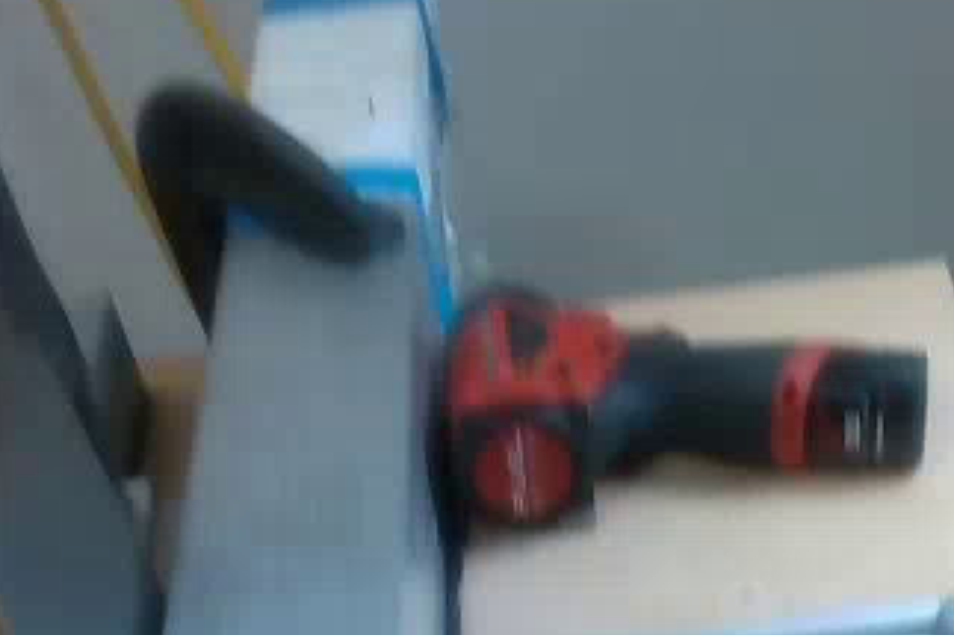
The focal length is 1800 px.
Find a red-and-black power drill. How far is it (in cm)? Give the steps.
Position in the image: (562, 397)
Edge pixels: (448, 396), (906, 469)
Apparent size = sqrt((906 - 448)^2 + (469 - 396)^2) = 464 px
Physical size ≈ 18.2 cm
Distance from the camera = focal length * physical size / apparent size = 1800 * 18.2 / 464 = 70.6 cm
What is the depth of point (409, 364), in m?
0.678
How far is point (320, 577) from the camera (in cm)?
59.5
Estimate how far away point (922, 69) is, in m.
1.269
